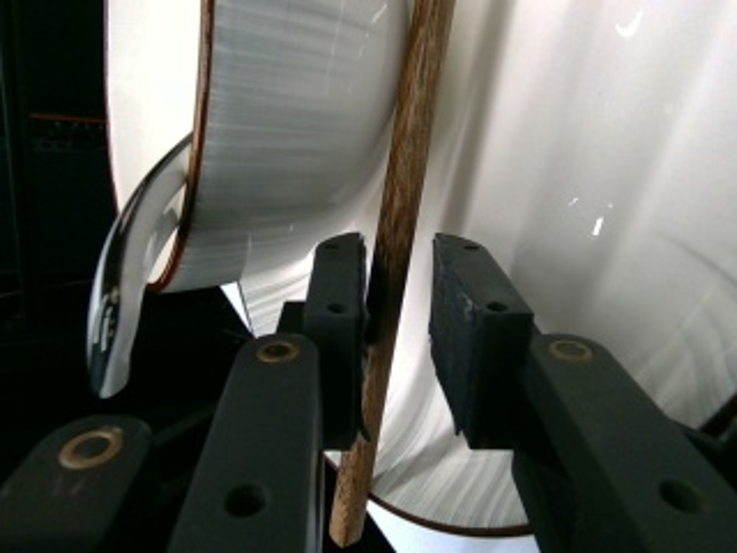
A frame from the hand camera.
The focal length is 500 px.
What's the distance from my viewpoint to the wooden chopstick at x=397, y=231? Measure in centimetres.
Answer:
9.2
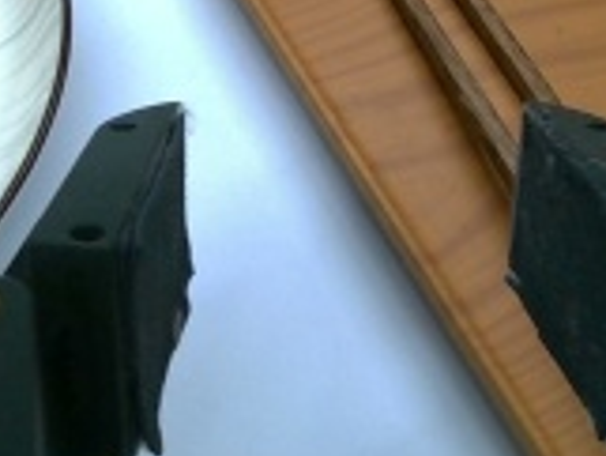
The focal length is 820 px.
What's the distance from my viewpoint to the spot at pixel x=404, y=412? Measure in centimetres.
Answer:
16.4
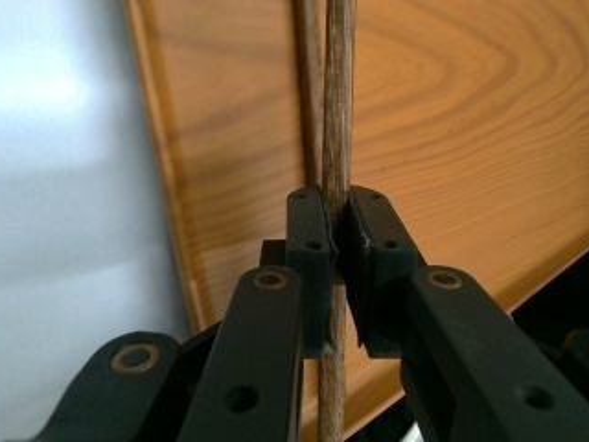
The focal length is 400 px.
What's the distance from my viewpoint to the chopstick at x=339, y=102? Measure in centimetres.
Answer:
8.8
